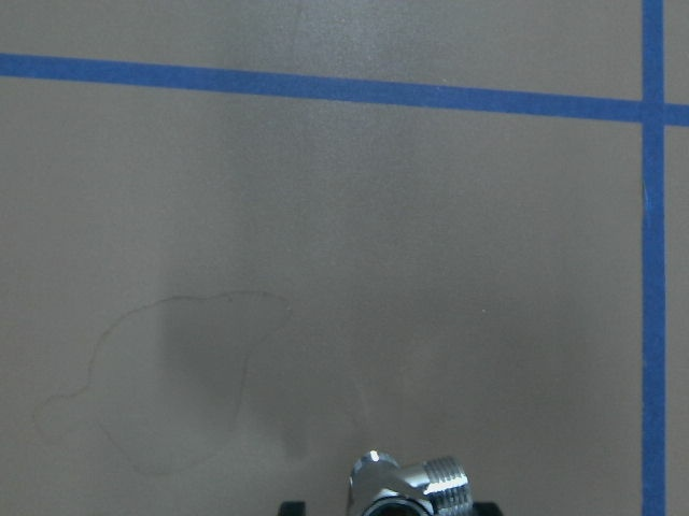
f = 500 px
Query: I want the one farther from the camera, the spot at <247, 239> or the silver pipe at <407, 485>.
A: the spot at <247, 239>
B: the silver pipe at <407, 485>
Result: A
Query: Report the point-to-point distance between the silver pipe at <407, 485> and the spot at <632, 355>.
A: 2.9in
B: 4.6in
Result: B
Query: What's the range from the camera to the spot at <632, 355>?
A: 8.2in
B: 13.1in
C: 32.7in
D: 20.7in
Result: A
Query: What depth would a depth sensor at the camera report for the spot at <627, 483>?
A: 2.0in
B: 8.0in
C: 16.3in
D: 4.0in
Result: B
